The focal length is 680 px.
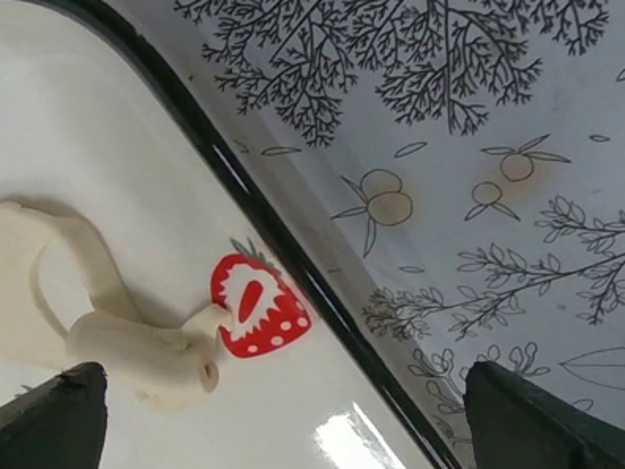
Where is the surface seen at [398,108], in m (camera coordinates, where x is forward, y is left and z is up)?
(0.149, -0.018, 0.027)

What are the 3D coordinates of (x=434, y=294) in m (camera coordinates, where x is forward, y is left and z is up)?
(0.172, -0.030, -0.015)

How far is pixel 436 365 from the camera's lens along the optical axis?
0.185 metres

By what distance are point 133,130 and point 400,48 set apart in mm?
68

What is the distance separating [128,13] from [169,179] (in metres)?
0.040

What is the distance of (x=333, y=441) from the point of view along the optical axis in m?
0.210

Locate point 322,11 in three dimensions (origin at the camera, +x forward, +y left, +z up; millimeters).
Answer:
(143, -2, 45)

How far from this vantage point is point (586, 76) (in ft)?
0.441

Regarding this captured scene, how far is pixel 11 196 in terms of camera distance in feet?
0.636

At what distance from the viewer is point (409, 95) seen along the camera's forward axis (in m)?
0.147

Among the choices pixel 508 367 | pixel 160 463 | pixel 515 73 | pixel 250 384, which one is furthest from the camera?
pixel 160 463

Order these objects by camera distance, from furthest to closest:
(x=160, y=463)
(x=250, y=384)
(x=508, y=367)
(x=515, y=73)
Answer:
(x=160, y=463), (x=250, y=384), (x=508, y=367), (x=515, y=73)

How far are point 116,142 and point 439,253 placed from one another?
8.5cm

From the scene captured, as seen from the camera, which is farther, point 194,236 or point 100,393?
point 194,236

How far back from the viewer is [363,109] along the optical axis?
0.152 metres

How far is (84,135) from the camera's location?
0.570 feet

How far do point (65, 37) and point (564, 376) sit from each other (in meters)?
0.147

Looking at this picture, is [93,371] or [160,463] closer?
[93,371]

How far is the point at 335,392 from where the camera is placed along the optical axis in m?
0.198

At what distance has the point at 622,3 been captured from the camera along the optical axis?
0.126 meters

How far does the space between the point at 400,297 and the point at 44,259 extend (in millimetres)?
106

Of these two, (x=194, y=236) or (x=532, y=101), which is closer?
(x=532, y=101)
